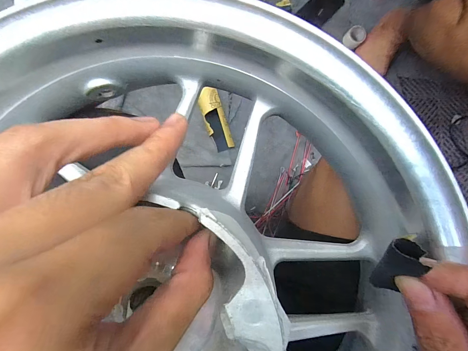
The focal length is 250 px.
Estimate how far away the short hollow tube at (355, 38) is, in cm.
72.2
